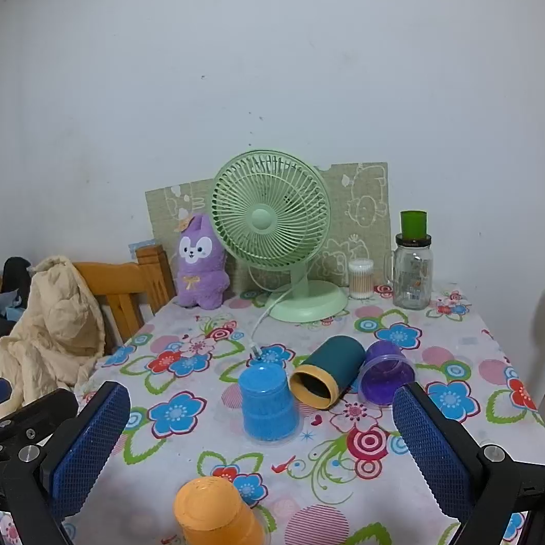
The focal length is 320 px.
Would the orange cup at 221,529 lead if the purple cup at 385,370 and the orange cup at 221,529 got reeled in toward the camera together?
Yes
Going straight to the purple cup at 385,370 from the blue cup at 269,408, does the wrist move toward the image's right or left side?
Right
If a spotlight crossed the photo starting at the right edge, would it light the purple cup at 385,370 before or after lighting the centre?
Before
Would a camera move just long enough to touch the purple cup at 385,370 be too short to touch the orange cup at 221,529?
No
